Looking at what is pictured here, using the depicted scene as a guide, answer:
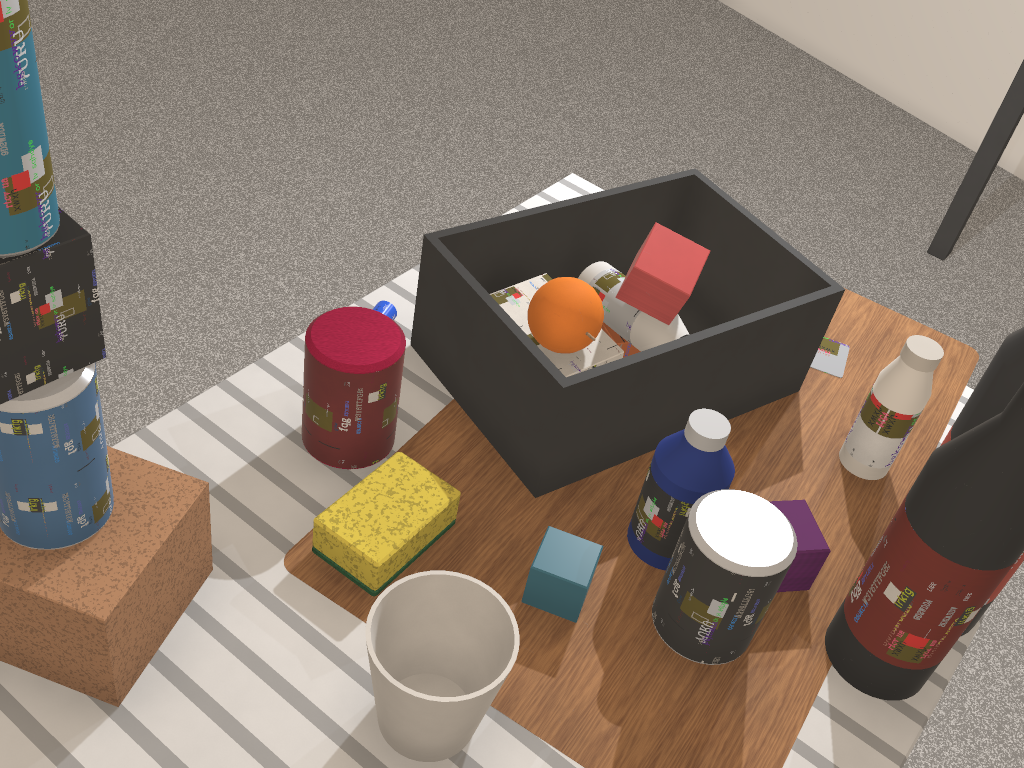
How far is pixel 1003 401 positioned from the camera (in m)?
0.696

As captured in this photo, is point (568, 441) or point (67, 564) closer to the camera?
point (67, 564)

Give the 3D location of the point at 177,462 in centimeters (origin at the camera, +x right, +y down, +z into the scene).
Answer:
(-25.5, 6.0, 83.3)

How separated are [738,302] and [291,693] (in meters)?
0.557

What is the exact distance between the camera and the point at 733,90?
353.7 cm

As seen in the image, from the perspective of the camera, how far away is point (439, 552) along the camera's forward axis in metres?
0.808

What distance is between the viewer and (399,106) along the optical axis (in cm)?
312.7

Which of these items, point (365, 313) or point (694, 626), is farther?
point (365, 313)

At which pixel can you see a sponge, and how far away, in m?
(385,522), 0.774 m

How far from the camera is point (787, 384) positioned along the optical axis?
0.987 metres

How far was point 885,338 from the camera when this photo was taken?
3.584 ft

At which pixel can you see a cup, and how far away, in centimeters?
(438,658), 71.9 centimeters

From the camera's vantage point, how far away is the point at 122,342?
7.359 ft

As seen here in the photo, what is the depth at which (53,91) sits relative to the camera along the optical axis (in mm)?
2902

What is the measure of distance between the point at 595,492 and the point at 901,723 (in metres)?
0.278

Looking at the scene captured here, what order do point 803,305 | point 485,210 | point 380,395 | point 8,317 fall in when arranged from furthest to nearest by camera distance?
point 485,210 > point 803,305 > point 380,395 > point 8,317

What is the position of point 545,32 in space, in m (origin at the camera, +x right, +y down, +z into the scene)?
(0.112, -1.171, 3.638)

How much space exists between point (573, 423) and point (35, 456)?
38.2 centimetres

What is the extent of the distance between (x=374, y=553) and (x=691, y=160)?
2599 mm
